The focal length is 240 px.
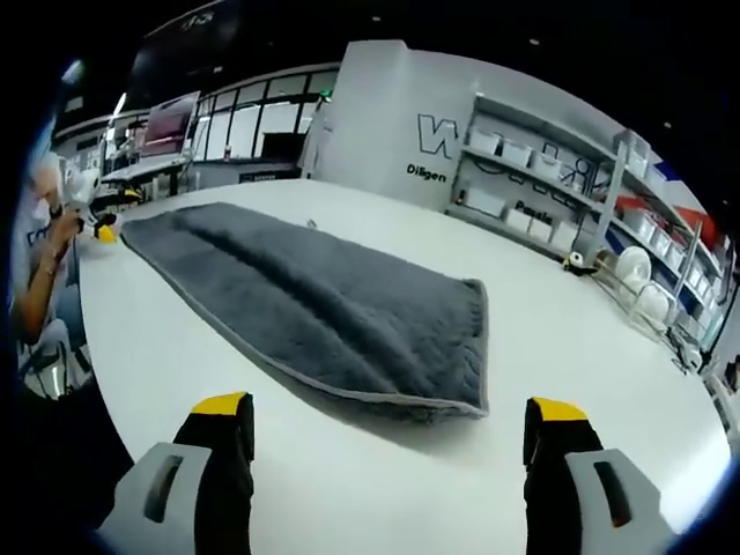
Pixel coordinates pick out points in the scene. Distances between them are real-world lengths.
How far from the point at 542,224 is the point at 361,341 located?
2.434 meters

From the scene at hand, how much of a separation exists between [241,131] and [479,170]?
446.8 centimetres

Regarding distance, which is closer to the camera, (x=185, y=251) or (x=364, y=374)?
(x=364, y=374)

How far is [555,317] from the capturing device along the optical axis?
0.398 metres

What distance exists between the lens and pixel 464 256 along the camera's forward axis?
0.569 meters

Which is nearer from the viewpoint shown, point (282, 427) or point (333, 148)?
point (282, 427)

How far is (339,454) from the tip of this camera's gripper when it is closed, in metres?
0.066

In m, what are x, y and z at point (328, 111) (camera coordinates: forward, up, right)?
(2.338, 2.141, -0.659)

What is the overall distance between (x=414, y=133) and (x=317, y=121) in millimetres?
1111

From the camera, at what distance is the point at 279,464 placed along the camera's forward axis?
11.3 centimetres

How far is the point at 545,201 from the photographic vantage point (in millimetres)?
2135

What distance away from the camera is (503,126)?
198.6 cm

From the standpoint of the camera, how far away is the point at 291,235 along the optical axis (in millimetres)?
415

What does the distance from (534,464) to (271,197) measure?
85.3cm

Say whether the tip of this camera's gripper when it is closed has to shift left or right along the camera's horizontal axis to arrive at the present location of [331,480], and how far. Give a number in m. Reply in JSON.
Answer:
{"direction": "left", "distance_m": 0.043}

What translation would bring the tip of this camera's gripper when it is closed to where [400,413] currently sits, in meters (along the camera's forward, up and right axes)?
(0.037, -0.037, 0.001)

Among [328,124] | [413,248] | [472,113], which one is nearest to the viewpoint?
[413,248]

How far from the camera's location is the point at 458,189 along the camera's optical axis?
245.1 centimetres

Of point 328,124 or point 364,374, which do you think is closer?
point 364,374

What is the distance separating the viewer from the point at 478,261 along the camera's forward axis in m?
0.562

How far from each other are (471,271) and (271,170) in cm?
259.2

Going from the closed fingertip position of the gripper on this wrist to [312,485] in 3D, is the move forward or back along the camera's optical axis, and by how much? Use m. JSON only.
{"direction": "back", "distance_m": 0.020}

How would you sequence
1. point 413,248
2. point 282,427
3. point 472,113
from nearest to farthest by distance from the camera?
point 282,427 < point 413,248 < point 472,113

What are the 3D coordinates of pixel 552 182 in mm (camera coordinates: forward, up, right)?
(1599, 922, 1455)

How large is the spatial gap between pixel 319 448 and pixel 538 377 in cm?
24.8

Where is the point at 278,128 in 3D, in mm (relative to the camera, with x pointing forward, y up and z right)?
(3304, 2783, -1834)

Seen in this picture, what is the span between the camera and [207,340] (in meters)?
0.178
